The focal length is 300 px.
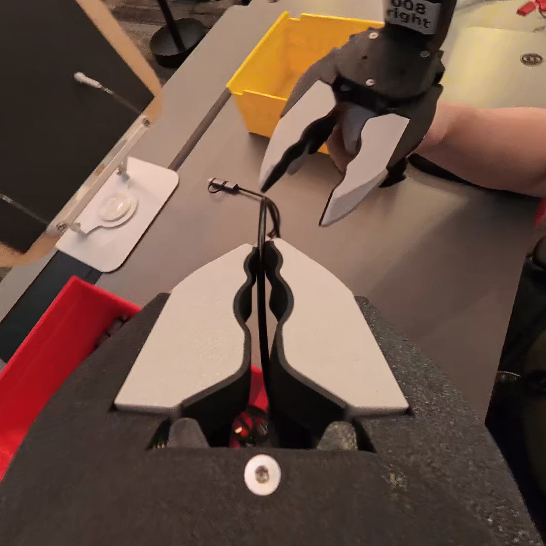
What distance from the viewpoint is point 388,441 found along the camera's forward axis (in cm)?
5.9

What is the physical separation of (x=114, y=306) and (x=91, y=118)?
0.261 metres

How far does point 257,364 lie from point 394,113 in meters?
0.328

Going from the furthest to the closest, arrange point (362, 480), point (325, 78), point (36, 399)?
point (36, 399)
point (325, 78)
point (362, 480)

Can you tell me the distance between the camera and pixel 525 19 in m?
0.633

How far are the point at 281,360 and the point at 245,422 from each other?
0.984 feet

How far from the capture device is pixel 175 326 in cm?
8.2

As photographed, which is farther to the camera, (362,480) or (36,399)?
(36,399)

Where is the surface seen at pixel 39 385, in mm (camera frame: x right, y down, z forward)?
(-310, 148, 392)

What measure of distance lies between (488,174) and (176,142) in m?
0.535

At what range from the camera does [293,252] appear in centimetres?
11.8

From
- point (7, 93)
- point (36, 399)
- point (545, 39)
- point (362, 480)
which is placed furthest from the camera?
point (545, 39)

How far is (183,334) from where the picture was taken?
0.263 ft

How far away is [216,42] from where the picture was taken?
71.1cm

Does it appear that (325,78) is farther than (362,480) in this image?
Yes

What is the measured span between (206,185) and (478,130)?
411 mm

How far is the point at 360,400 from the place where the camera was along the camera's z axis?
6.6cm

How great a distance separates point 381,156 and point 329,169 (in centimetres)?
33.3

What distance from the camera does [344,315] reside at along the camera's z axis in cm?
8.9

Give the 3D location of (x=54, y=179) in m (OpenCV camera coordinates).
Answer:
(-0.276, -0.117, 0.366)

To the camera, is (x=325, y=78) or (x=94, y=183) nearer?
(x=325, y=78)

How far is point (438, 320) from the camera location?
1.317 feet

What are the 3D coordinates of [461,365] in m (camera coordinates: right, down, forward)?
(0.232, 0.113, 0.378)
